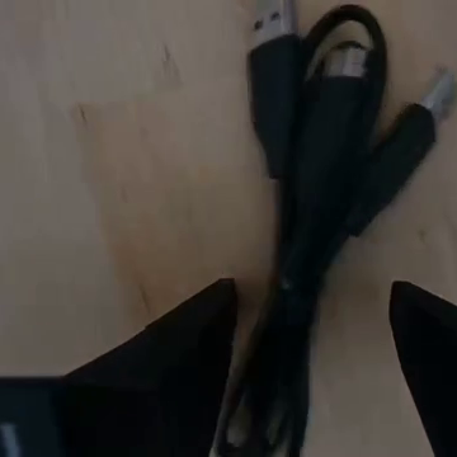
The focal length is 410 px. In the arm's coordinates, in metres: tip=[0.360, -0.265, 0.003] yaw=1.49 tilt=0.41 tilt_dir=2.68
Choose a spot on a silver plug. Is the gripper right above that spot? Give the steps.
Silver plug: pixel (438, 100)
Going straight down, the gripper lands at: (319, 304)
Error right in the image ≈ 0.035 m
Error up in the image ≈ 0.056 m
Image right, in the arm's axes = (cos(yaw), sin(yaw)) = (cos(1.49), sin(1.49)) = (0.081, 0.997)
Image up, in the arm's axes = (-sin(yaw), cos(yaw)) = (-0.997, 0.081)
Move = error right × image right + error up × image up = 0.035 × (0.081, 0.997) + 0.056 × (-0.997, 0.081) = (-0.053, 0.039) m
Target = tip + move = (0.360, -0.265) + (-0.053, 0.039) = (0.307, -0.226) m
Distance to move = √((-0.053)² + 0.039²) = 0.066 m
Lined up (within 0.02 m)? 0.066 ≥ 0.02, so no
